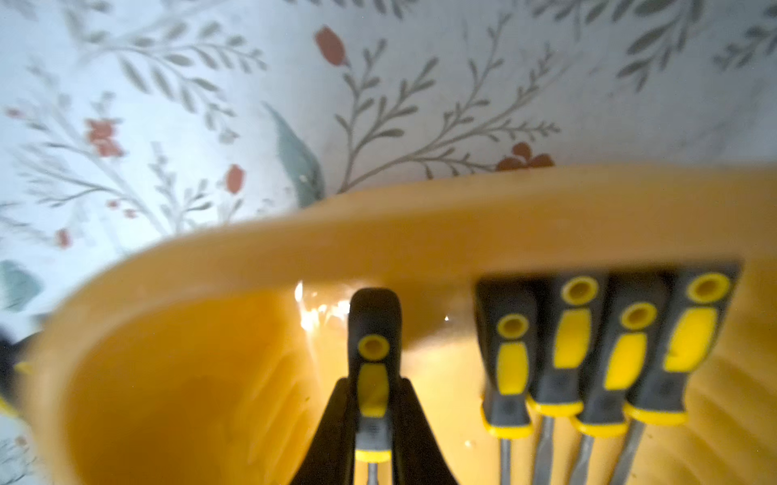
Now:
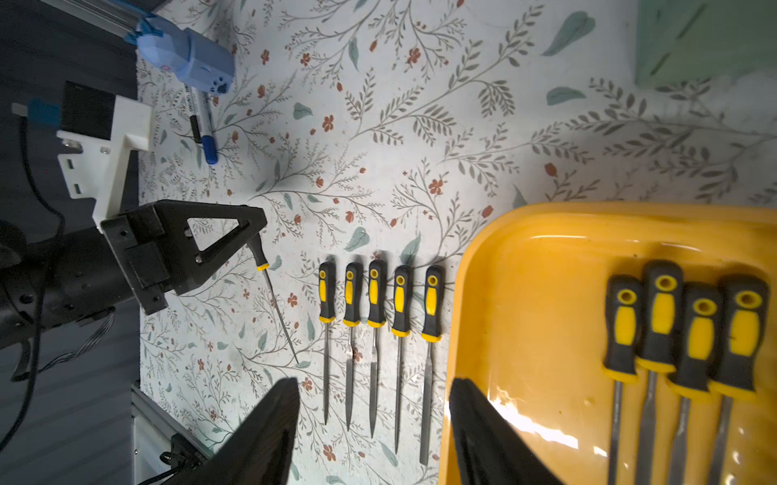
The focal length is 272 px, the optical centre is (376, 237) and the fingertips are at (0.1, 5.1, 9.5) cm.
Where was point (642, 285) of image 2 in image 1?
[541, 298]
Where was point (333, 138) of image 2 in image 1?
out of view
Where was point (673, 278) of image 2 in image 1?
[593, 280]
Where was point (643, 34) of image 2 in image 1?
out of view
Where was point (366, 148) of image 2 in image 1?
out of view
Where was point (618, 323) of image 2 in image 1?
[501, 369]
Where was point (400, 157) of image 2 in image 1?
out of view
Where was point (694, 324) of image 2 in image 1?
[618, 344]
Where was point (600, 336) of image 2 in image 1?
[478, 369]
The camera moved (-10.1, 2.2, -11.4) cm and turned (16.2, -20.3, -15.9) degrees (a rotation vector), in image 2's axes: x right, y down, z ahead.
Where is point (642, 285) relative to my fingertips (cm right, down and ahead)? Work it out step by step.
Match in image 1: (541, 298)
Lens distortion: small
With the camera's turn undone = (541, 298) rotated by (-16.2, 20.3, 15.9) degrees = (715, 524)
Shift in y = 524 - 285 = 239 px
Pixels from centre = 524 - 237 = 287 px
Depth = (focal length * move down - pixels from centre * move ahead) / shift = (272 * 2.2 - 287 * (-11.4)) / 239 = (598.4 - (-3271.8)) / 239 = 3870.2 / 239 = 16.2 cm
Right of the camera ≈ 15.9 cm
Down from the camera ≈ 2.7 cm
Offset = (right, down, depth) - fingertips = (15.9, 2.7, 16.2) - (0.1, 5.1, 9.5) = (15.8, -2.4, 6.7) cm
Between the fingers? no
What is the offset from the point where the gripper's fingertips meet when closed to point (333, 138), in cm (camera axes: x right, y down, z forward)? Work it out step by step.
Match in image 1: out of view, so can't triangulate
Depth ≈ 30.2 cm
Right of the camera ≈ -4.8 cm
Down from the camera ≈ -10.3 cm
Offset = (right, down, depth) - fingertips = (-4.8, -10.3, 30.2) - (0.1, 5.1, 9.5) = (-4.9, -15.4, 20.7) cm
Between the fingers? no
